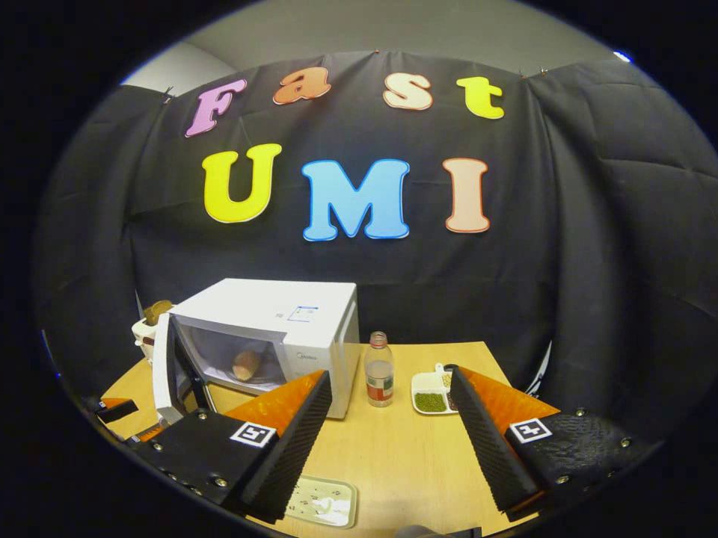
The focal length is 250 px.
[request] Between the point at column 238, row 374 and the point at column 542, row 231, which is at greater depth?
[reply] point at column 542, row 231
[request] How far is the point at column 406, row 276 from where the picture was taken (inches)? Leave out the unit.
[reply] 31.2
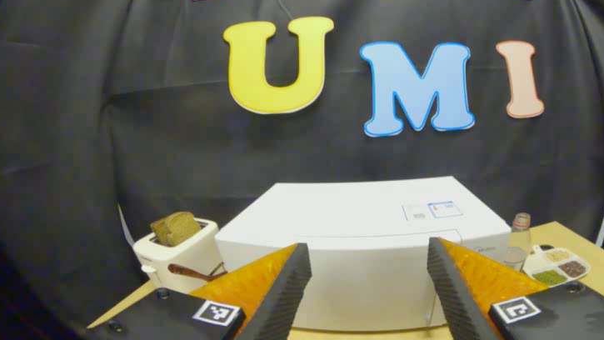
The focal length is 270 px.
[request] Between the point at column 209, row 290 and the point at column 369, row 149, which is at greater depth?
[reply] point at column 369, row 149
[request] How far is the point at column 572, row 24 from where the picture was taken (inches)? Leave out the unit.
[reply] 18.4
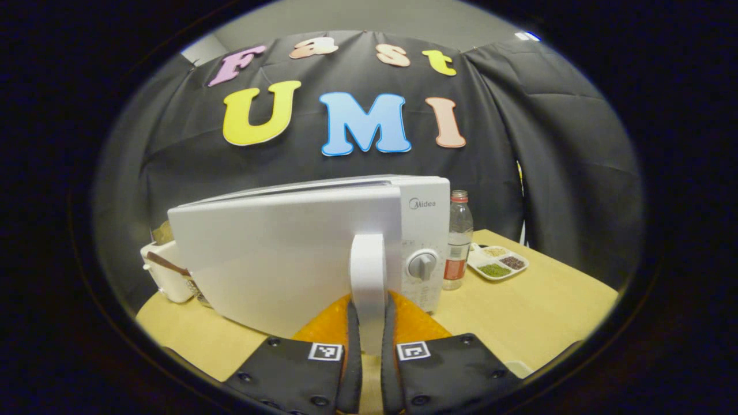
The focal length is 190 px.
[request] Between the point at column 507, row 177 and the point at column 230, row 187, which is at greater depth?
[reply] point at column 507, row 177
[request] How far is the point at column 366, row 168 from where the picture was taken (inches)? Leave out the unit.
[reply] 26.6
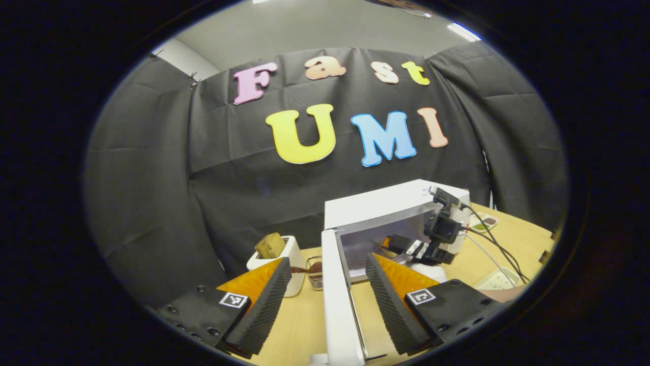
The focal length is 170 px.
[request] How far is the point at column 435, row 151 from where the picture was taken (inches)? Leave out the unit.
[reply] 32.7
